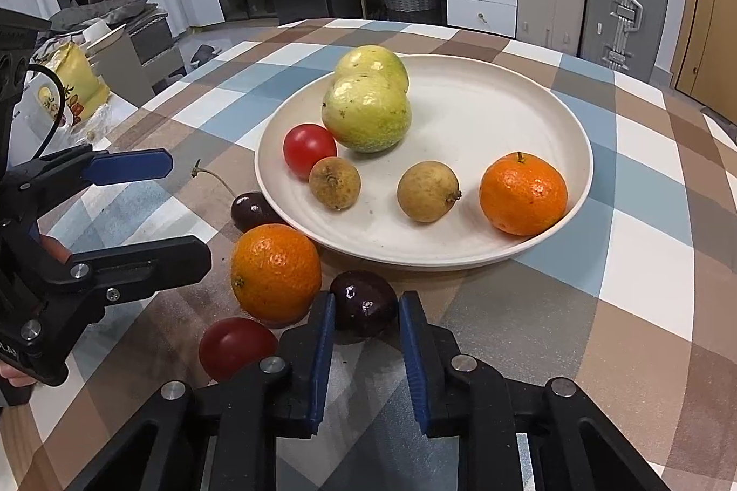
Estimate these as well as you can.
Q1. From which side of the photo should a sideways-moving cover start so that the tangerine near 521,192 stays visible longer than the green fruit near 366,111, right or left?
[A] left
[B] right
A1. [A]

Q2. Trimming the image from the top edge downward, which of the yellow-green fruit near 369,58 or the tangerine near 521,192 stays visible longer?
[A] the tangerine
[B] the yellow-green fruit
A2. [A]

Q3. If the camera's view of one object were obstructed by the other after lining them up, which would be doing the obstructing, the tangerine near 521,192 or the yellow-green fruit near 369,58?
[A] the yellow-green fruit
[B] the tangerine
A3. [B]

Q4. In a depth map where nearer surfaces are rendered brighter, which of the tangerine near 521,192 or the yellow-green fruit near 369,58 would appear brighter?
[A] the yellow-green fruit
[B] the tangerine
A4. [B]

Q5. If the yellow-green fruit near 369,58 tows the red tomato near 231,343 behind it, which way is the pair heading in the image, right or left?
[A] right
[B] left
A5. [A]

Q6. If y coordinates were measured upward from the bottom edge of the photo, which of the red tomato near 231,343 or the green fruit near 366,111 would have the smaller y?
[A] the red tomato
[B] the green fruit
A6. [A]

